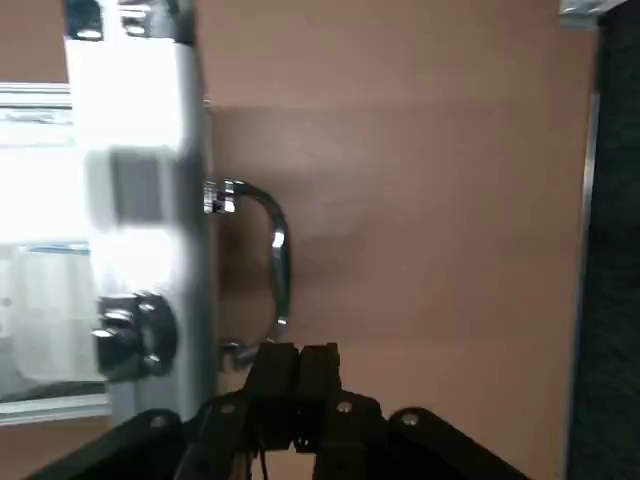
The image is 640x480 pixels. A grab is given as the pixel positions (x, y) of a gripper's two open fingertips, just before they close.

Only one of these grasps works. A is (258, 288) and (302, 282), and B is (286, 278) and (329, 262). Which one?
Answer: A

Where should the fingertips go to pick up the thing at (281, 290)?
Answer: [[264, 282], [295, 277]]

